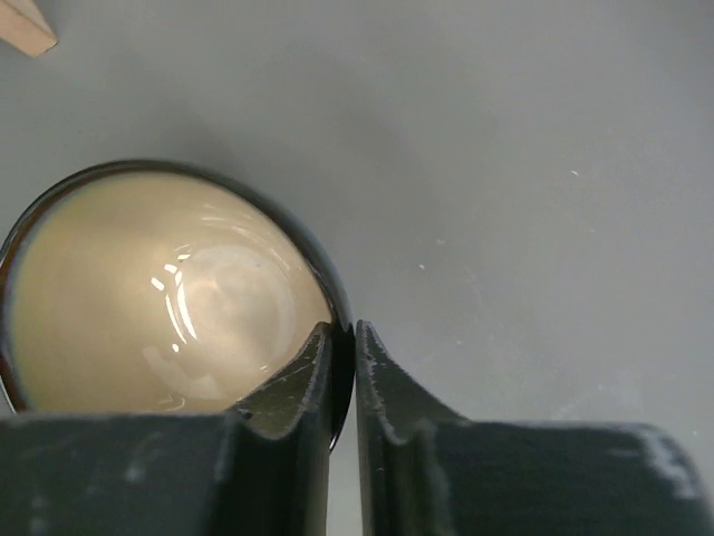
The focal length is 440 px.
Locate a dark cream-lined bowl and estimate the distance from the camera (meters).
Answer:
(169, 290), 0.170 meters

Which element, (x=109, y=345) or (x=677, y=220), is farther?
(x=677, y=220)

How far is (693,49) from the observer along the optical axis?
0.687 feet

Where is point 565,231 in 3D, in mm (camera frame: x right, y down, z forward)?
(100, -19, 210)

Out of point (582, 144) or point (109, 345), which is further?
point (582, 144)

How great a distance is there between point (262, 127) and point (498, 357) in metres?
0.158

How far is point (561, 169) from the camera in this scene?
209 mm

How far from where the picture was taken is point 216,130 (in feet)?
0.681

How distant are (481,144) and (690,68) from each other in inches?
4.26

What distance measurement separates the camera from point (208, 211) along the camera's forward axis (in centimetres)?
15.4

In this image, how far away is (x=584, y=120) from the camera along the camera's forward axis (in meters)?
0.209

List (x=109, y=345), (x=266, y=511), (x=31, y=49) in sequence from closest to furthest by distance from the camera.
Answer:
(x=266, y=511) → (x=109, y=345) → (x=31, y=49)

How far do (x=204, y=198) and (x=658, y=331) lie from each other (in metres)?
0.215

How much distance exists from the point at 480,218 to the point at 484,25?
0.093 metres

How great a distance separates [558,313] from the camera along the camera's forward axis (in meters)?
0.210

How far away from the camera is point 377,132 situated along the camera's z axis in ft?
0.684

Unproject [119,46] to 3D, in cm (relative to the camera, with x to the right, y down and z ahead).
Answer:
(-11.3, -10.8, 20.7)

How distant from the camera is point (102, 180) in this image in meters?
0.141
